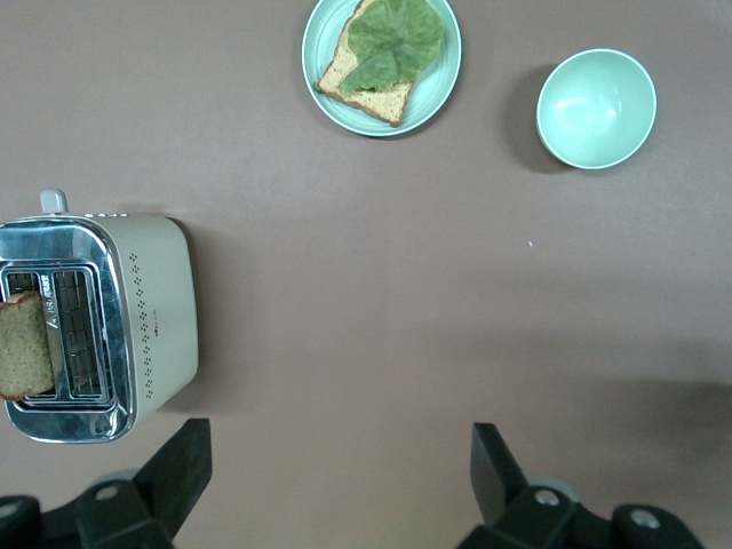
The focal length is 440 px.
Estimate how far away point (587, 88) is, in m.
0.545
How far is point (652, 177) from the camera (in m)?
0.568
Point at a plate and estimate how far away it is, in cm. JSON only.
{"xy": [326, 22], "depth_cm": 56.1}
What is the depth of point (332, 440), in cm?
65.5
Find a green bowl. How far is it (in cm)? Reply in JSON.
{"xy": [596, 109], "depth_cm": 55.1}
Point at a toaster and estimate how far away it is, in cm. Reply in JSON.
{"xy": [110, 273], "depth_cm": 46.0}
